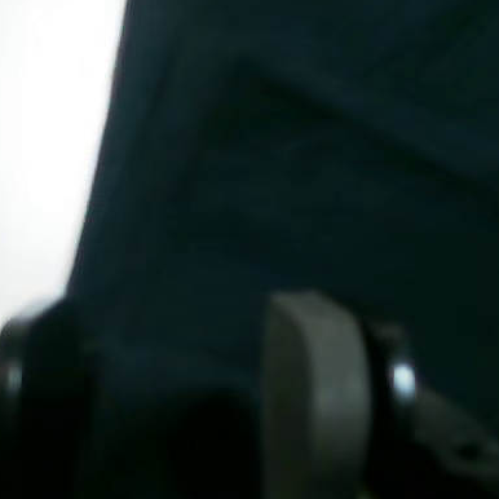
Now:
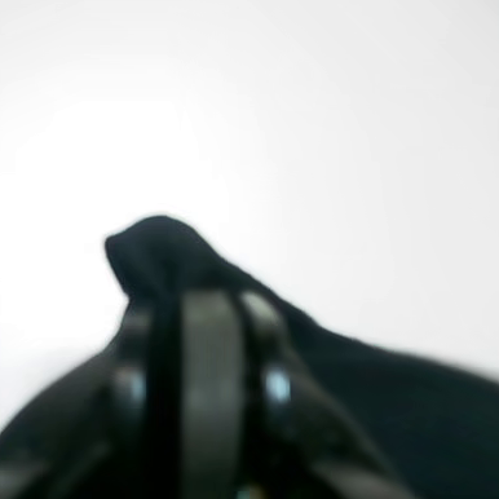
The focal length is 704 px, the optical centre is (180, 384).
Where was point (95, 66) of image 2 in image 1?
out of view
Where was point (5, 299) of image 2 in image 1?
out of view
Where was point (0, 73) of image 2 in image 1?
out of view
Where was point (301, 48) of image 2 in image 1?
out of view
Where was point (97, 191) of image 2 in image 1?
out of view
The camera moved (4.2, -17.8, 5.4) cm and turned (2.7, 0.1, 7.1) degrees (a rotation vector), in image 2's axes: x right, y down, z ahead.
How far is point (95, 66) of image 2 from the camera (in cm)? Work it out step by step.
In image 1: out of view, so can't triangulate
Depth ≈ 18.6 cm
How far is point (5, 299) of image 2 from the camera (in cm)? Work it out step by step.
In image 1: out of view, so can't triangulate
Depth ≈ 17.4 cm
